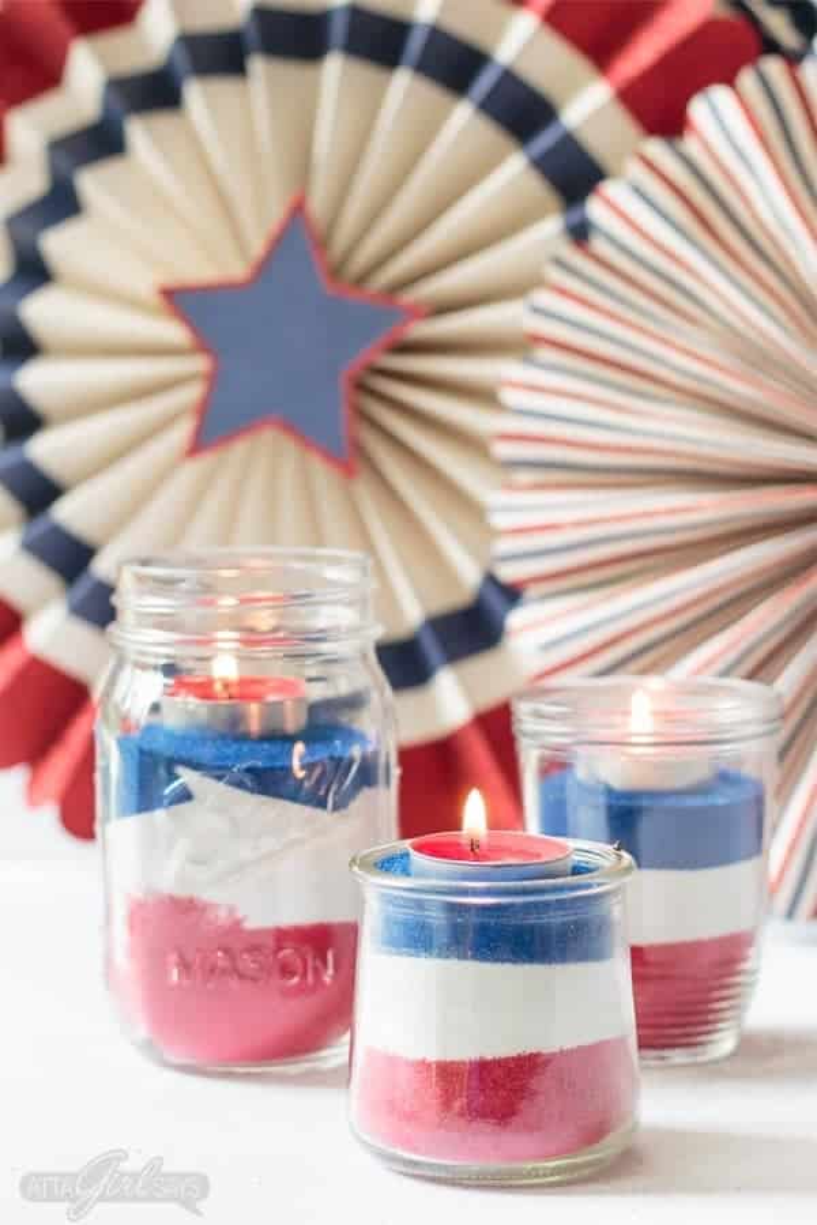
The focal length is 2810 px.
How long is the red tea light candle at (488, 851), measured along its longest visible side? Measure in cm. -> 3.9
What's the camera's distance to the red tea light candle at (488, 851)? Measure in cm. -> 68.4
